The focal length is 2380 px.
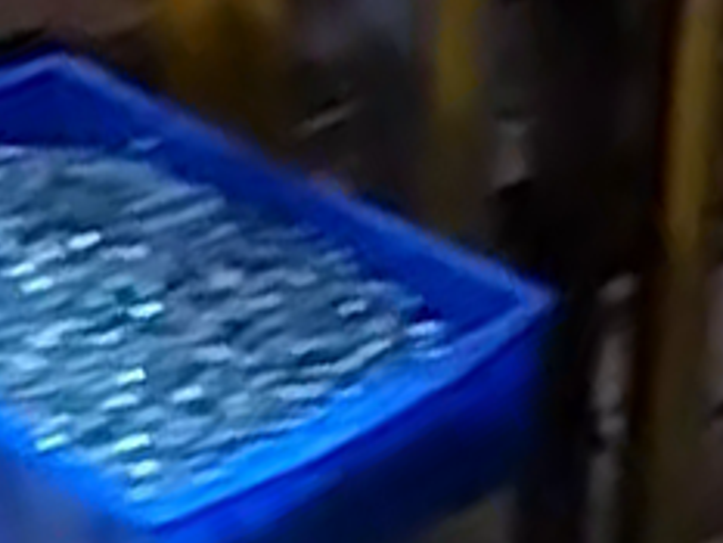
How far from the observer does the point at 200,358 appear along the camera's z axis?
929 millimetres

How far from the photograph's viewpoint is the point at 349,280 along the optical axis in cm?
96.0

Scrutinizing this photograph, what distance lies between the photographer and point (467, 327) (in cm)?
91.3

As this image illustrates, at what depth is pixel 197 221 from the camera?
39.62 inches

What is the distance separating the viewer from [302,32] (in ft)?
4.25

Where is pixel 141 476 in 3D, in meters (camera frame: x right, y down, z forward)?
(-0.079, 0.074, 0.865)

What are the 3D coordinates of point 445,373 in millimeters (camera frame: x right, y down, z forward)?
(31, 37, 870)

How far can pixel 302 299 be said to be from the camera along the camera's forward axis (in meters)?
0.95

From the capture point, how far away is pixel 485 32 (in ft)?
3.77

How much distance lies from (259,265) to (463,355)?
0.415 ft

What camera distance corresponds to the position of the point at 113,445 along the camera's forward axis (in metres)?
0.88

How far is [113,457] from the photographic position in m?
0.87

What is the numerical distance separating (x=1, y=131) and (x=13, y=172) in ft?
0.10

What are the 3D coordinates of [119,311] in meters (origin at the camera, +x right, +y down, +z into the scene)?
(-0.095, 0.016, 0.952)

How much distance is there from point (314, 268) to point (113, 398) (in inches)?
4.34
